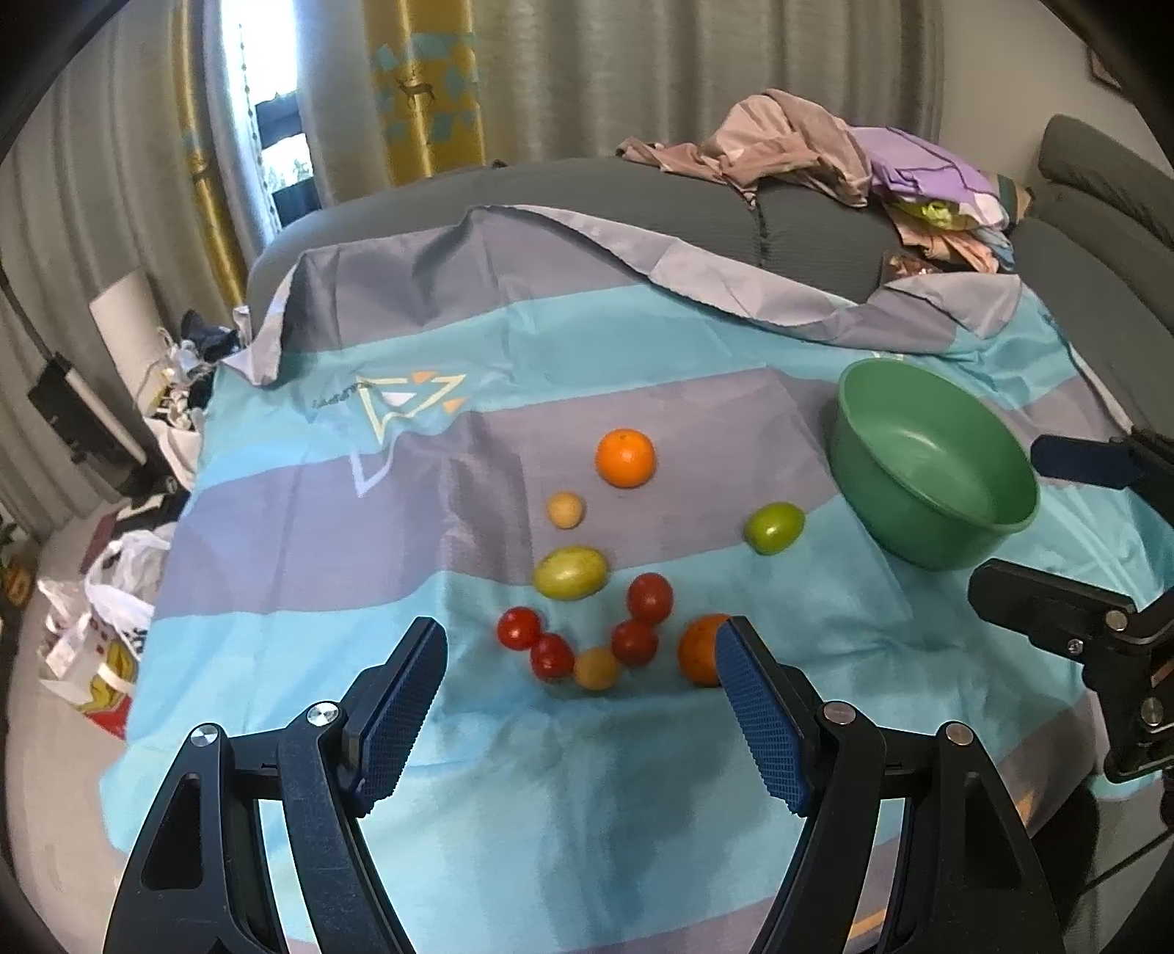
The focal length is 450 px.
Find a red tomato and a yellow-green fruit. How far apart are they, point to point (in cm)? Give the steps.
Red tomato: at (650, 594), depth ≈ 26.3 cm
Yellow-green fruit: at (572, 571), depth ≈ 27.4 cm
Gap in the image plane ≈ 4.8 cm
Depth gap = 27.4 - 26.3 = 1.1 cm
Straight-line distance = √(gap in the image plane² + depth gap²) = √(4.8² + 1.1²) = 4.9 cm
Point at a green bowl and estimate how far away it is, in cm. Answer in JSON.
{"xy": [931, 472], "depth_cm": 33.9}
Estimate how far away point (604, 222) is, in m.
0.489
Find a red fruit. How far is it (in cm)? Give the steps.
Location: (633, 641)
Opposite edges: (610, 642), (658, 642)
Apparent span = 658 - 610 = 48 px
Real span ≈ 2.7 cm
Distance from the camera = focal length × real span / apparent span = 450 × 2.7 / 48 = 25.3 cm
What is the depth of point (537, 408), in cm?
38.5
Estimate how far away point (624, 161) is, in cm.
54.5
